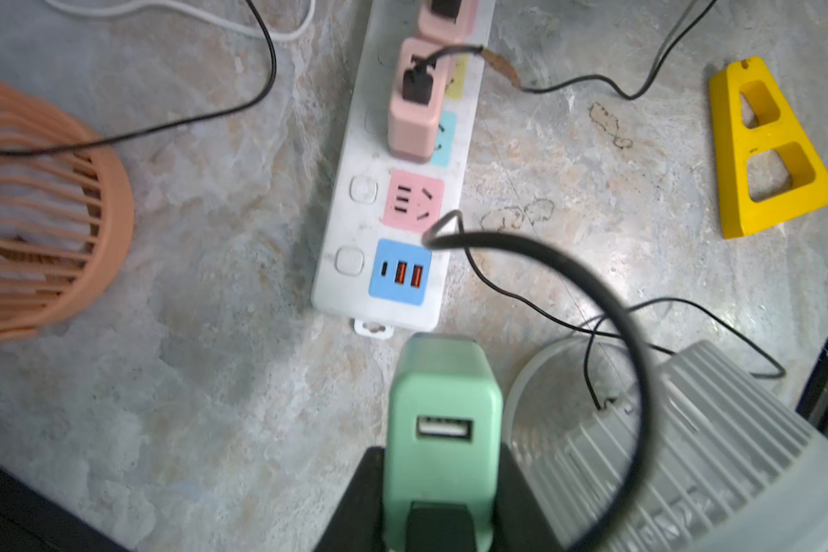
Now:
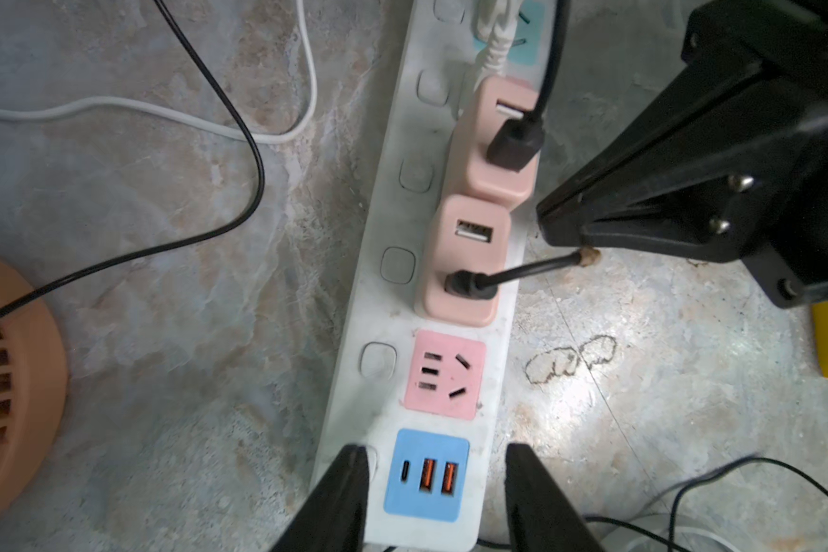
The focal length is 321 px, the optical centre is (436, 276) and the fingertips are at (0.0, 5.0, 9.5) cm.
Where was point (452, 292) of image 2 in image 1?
[407, 99]
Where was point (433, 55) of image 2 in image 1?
out of view
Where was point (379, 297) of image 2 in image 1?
[364, 142]
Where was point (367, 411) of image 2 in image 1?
[355, 224]
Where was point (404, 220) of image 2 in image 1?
[382, 88]
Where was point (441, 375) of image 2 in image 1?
[410, 202]
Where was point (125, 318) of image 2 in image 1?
[174, 170]
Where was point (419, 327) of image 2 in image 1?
[394, 167]
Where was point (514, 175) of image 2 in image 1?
[452, 24]
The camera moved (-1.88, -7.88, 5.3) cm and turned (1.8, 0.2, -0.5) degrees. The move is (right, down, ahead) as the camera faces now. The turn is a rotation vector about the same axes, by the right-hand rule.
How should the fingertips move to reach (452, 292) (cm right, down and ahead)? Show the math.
Same point in image 1: (407, 99)
Lens distortion: small, but non-square pixels can throw off triangulation
Depth: about 10.1 cm
Right of the camera = (x - centre x) * depth / focal length = (452 - 436) * 10.1 / 321 = 0.5 cm
Down from the camera = (y - centre y) * depth / focal length = (292 - 276) * 10.1 / 321 = 0.5 cm
Offset = (right, down, depth) - fingertips = (0.5, 0.5, 10.1) - (0.0, 5.0, 9.5) = (0.5, -4.5, 0.6) cm
Between the fingers? no
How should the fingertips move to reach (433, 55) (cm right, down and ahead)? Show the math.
Same point in image 1: out of view, so can't triangulate
Depth: about 15.6 cm
Right of the camera: about -0.2 cm
Down from the camera: about -10.1 cm
Offset = (right, down, depth) - fingertips = (-0.2, -10.1, 15.6) - (0.0, 5.0, 9.5) = (-0.2, -15.1, 6.1) cm
Between the fingers? no
